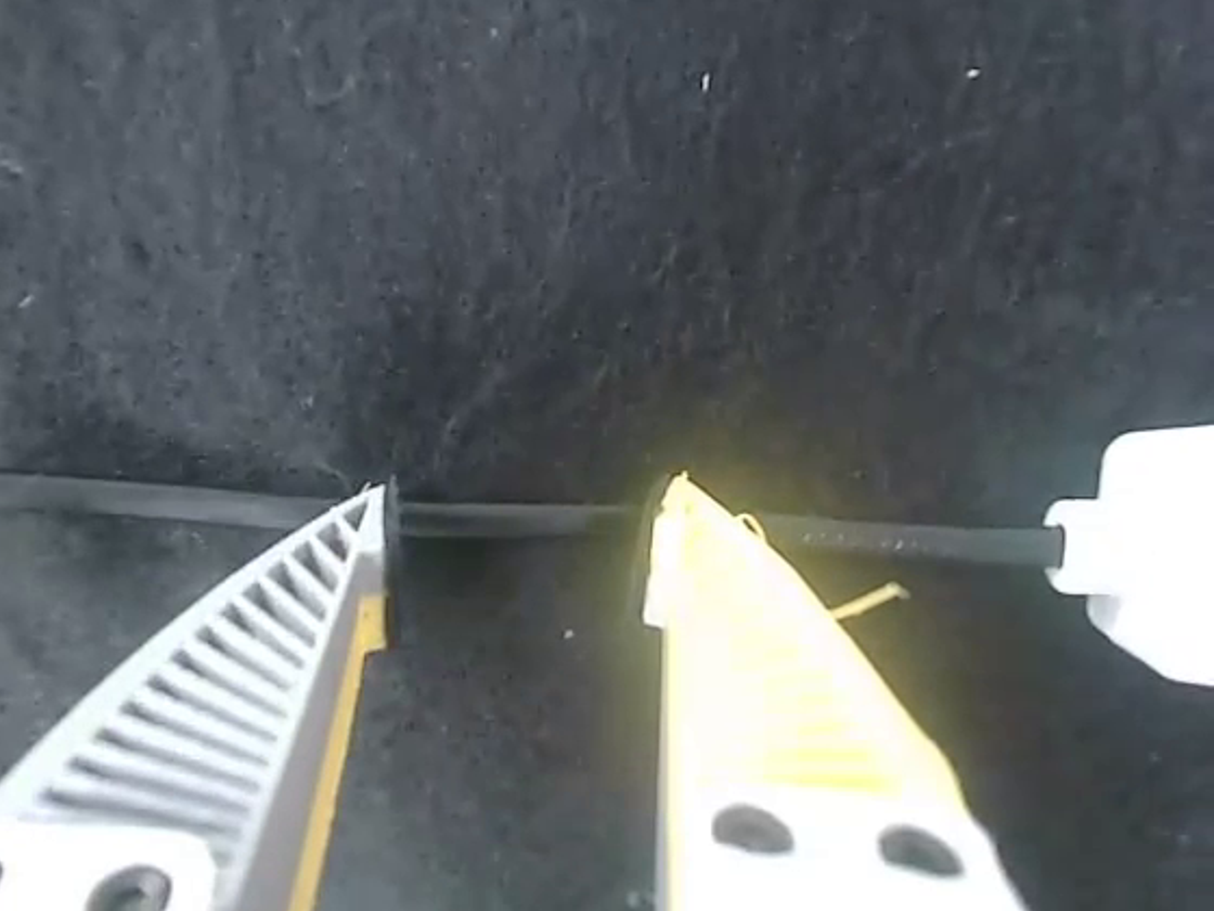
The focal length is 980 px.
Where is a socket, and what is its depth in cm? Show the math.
Pixel: (1150, 543)
Endpoints: (1128, 432), (1128, 653)
Apparent span = 653 - 432 = 221 px
Real span ≈ 2.7 cm
Distance from the camera = focal length × real span / apparent span = 980 × 2.7 / 221 = 12.0 cm
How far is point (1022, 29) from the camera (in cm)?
11.9
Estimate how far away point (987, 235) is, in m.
0.121
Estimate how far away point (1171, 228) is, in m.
0.122
